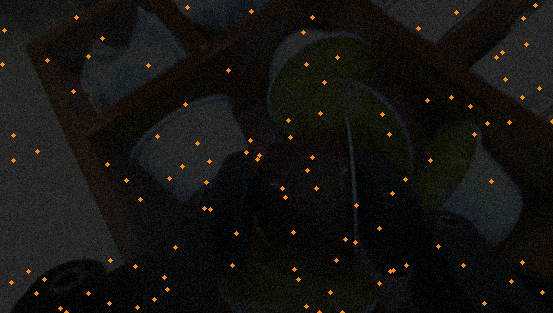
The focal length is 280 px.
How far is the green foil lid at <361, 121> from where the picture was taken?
9.3 centimetres
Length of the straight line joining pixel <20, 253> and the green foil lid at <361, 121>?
18.4 centimetres
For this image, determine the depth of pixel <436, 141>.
10.9 centimetres
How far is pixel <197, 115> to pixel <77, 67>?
8.9 centimetres
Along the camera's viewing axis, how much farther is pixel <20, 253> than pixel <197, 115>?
3.9 centimetres
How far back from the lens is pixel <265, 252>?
12.6 centimetres
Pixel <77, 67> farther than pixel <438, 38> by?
2.6 centimetres
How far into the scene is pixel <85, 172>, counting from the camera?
10.2 centimetres
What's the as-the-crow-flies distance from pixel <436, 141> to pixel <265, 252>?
8.4 centimetres
